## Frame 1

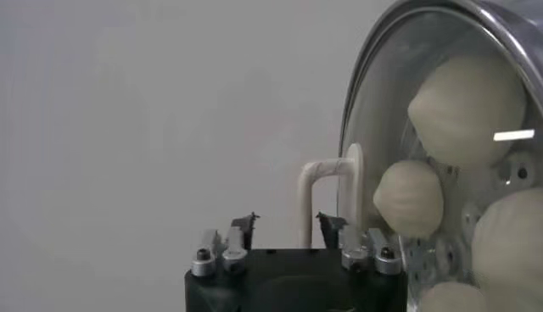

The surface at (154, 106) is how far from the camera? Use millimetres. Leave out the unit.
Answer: 563
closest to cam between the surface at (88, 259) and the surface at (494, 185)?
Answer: surface at (494, 185)
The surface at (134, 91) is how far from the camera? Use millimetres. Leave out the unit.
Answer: 563
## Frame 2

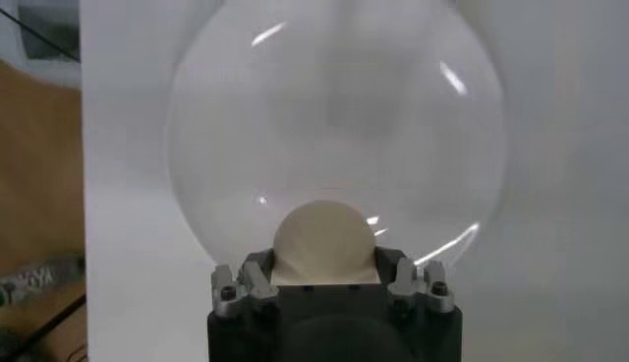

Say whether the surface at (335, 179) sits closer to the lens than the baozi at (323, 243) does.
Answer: Nope
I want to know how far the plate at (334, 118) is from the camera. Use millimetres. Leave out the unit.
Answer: 319
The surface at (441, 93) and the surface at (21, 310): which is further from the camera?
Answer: surface at (21, 310)
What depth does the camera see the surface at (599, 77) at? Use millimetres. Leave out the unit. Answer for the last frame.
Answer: 326
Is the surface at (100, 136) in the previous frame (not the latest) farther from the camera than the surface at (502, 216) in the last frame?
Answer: Yep
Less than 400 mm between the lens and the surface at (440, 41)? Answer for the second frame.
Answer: Yep
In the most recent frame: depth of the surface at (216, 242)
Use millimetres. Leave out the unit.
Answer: 320
